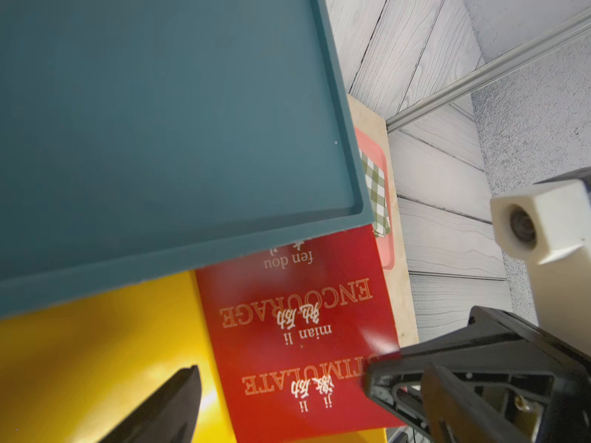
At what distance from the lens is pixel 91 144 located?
63 mm

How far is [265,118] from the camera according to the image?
0.10 metres

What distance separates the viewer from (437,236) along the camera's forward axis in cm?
67.1

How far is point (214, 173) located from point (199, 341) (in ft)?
0.31

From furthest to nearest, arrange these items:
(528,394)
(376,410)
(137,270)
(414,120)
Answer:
(414,120), (376,410), (528,394), (137,270)

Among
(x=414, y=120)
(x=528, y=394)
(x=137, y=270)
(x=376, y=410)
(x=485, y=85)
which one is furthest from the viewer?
(x=414, y=120)

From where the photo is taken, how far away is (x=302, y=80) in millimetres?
124

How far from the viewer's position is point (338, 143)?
0.447ft

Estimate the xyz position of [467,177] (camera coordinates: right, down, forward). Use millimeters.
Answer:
(444, -107, 631)

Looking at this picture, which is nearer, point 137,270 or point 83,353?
point 137,270

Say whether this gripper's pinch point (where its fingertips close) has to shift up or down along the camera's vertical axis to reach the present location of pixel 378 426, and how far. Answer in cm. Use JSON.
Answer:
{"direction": "down", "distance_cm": 4.6}

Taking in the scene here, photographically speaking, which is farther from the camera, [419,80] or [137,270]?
[419,80]

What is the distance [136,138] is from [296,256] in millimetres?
85

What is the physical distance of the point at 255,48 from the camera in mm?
107

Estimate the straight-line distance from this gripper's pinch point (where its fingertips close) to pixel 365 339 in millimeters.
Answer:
46

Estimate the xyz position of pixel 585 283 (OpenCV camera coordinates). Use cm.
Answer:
(11.3, 2.2, 9.1)

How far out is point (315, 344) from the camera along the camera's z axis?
129mm

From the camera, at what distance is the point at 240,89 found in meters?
0.10

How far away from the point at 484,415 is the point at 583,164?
2.305 ft

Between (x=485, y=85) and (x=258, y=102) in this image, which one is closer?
(x=258, y=102)

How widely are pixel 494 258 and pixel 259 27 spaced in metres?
0.70

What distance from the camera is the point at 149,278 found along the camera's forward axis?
6.2 cm

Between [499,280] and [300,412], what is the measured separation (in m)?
0.66

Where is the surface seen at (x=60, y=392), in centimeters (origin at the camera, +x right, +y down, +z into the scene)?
(-9.1, 6.2, 9.6)

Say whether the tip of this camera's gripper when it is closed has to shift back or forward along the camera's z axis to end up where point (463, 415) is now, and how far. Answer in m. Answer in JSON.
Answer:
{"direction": "back", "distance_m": 0.028}

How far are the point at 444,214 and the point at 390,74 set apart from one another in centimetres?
36.3

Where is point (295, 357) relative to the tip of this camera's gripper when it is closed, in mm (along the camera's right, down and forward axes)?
(-3, 14, 38)
